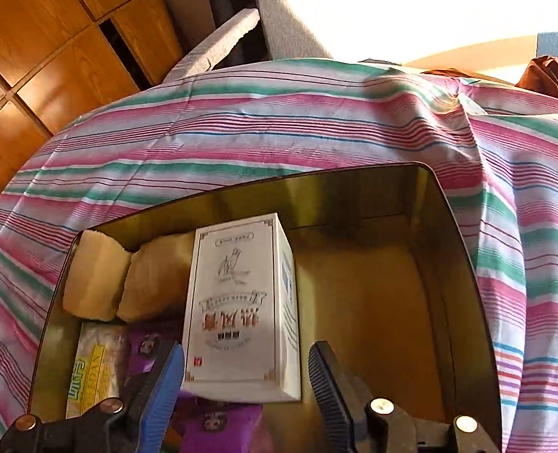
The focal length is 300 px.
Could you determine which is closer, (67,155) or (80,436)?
(80,436)

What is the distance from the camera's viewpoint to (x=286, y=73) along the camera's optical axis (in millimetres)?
338

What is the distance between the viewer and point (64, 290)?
0.178 metres

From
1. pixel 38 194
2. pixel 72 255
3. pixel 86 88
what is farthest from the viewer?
pixel 86 88

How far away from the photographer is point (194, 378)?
0.125 meters

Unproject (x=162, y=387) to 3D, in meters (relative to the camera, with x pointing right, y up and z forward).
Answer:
(-0.036, -0.051, 0.081)

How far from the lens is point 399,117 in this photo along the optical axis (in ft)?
0.854

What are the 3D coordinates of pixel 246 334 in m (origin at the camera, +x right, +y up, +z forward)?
(-0.015, -0.050, 0.132)

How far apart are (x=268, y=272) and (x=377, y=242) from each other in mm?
90

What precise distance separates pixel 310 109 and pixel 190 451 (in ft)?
1.023

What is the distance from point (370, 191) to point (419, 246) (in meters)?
0.051

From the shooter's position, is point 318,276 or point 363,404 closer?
point 363,404

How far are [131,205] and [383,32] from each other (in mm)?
740

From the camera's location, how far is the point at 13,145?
0.551 m

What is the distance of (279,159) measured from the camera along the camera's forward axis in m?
0.272

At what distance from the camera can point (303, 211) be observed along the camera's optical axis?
0.206 metres

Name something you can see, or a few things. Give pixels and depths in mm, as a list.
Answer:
- white box (245,312): 139 mm
- gold metal tray (444,278): 158 mm

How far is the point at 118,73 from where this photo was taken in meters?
0.847
